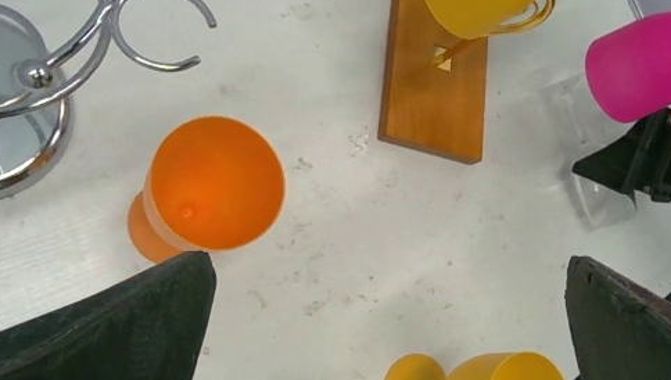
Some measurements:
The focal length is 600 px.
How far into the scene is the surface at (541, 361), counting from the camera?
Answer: about 450 millimeters
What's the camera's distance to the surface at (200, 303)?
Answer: about 145 millimeters
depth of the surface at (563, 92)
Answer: about 743 millimeters
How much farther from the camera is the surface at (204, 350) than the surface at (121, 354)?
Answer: about 409 millimeters
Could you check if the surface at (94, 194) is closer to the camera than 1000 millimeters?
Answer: yep
